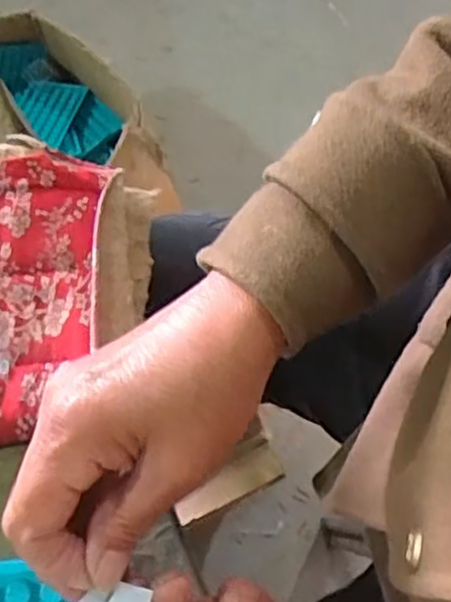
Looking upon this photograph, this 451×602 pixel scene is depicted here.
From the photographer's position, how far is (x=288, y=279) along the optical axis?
27.2cm

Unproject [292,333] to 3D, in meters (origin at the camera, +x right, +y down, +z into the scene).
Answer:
(0.027, 0.013, 0.277)

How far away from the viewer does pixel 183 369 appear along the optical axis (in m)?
0.262

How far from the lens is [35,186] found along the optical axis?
407 millimetres

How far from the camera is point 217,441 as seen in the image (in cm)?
26.4

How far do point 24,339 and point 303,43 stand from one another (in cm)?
110.6

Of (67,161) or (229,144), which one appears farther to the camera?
(229,144)

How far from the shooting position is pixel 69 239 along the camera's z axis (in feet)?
1.306

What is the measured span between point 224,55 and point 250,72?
5.8 centimetres

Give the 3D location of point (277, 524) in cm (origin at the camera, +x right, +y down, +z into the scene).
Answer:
(7.8, 32.0, 102.7)

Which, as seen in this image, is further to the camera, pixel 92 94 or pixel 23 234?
pixel 92 94

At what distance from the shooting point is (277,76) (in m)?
1.306

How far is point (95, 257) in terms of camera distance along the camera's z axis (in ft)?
1.290

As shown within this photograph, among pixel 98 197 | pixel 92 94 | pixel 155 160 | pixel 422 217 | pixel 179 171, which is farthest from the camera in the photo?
pixel 179 171

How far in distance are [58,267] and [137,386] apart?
158mm

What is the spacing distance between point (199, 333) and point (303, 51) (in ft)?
3.879

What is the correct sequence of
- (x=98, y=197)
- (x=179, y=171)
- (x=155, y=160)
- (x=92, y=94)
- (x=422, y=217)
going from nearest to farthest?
(x=422, y=217) < (x=98, y=197) < (x=155, y=160) < (x=92, y=94) < (x=179, y=171)

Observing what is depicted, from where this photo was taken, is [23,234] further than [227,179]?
No

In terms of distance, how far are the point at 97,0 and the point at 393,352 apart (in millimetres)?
1066

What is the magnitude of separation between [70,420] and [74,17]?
116.8 cm

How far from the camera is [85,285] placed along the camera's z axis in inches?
15.40

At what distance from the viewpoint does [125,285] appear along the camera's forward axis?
0.398 metres

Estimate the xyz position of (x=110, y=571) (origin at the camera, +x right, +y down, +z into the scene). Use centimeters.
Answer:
(-4.3, 10.2, 27.8)
